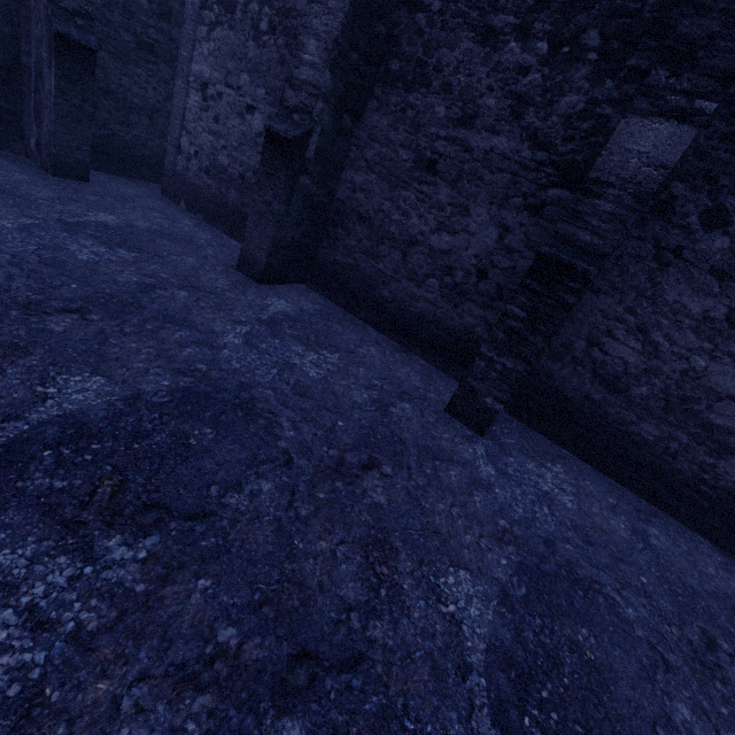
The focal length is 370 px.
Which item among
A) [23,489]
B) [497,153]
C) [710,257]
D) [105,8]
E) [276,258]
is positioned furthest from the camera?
[105,8]

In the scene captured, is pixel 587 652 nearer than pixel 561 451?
Yes

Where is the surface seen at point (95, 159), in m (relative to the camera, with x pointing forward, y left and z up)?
(8.15, 6.02, 4.62)

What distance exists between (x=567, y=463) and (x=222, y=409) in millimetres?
4529

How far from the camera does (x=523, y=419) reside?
5.60 m

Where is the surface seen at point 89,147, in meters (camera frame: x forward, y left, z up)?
(7.03, 5.33, 4.21)

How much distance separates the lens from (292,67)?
517 cm

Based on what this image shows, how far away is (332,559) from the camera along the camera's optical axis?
2.50 meters

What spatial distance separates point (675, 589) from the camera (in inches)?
144

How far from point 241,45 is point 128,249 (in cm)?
453

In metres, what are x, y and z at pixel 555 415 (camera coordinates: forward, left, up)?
(5.36, -2.74, -0.69)

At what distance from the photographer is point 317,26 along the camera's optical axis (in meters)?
4.88

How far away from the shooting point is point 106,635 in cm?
173

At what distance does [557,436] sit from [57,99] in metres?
9.94

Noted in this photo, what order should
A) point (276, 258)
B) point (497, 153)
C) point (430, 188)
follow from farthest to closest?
point (276, 258), point (430, 188), point (497, 153)

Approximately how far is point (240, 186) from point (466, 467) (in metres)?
6.92

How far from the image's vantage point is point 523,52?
464 centimetres

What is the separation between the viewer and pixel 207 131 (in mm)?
7590

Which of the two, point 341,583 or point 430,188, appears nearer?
point 341,583

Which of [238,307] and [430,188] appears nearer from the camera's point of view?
[238,307]

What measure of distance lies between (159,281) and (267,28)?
200 inches

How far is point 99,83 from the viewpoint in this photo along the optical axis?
24.7 ft

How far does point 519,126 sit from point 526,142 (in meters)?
0.23
